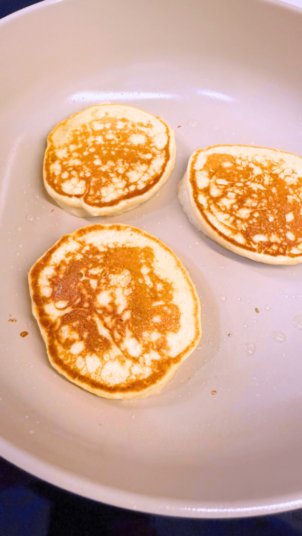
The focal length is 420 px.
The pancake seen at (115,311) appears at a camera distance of 23.1 centimetres.
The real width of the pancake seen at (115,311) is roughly 9.8 centimetres.
